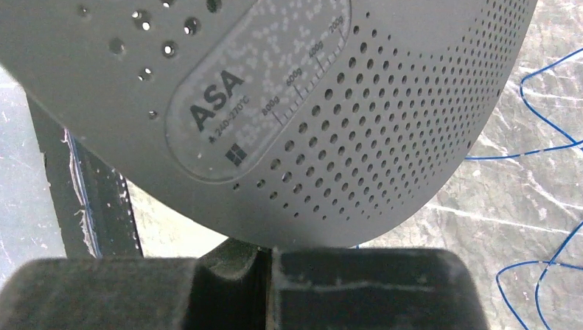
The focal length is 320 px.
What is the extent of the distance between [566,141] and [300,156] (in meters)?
0.242

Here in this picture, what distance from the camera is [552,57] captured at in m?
0.224

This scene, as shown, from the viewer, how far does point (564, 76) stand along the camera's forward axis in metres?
0.223

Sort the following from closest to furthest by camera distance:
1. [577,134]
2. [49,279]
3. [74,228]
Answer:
[49,279]
[577,134]
[74,228]

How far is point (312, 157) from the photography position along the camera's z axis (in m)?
0.088

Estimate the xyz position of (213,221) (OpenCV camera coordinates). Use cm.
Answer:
(-1.9, 1.4, 7.7)

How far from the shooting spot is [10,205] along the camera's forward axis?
1.390 feet

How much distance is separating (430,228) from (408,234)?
0.018 meters

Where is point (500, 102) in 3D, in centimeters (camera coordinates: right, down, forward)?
(15.6, -4.7, 23.7)

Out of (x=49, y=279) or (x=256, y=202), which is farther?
(x=256, y=202)

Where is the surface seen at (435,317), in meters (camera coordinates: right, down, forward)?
(0.013, 0.014, 0.029)

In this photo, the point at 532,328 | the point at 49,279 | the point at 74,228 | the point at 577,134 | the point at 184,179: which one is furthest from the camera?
the point at 74,228

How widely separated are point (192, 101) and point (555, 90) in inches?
10.53

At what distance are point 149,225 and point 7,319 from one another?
356 mm

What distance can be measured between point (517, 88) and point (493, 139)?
0.040 meters

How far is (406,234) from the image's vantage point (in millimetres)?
271

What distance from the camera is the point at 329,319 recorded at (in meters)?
0.029

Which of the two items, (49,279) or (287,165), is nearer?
(49,279)

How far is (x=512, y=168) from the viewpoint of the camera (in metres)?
0.240

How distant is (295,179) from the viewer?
0.285 ft

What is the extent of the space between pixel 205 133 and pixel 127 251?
36.5cm

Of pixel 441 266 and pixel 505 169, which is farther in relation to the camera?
pixel 505 169

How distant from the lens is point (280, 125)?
7.7 centimetres
